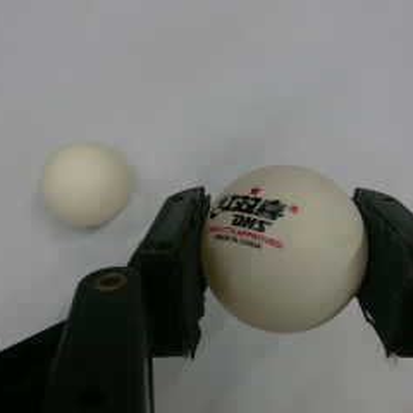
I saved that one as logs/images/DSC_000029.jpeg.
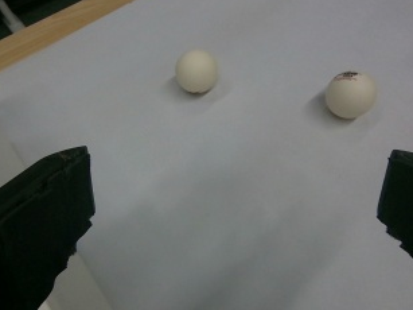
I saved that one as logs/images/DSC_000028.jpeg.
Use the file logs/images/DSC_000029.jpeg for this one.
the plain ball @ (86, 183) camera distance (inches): 6.5
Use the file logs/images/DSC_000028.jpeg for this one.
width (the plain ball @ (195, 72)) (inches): 1.6
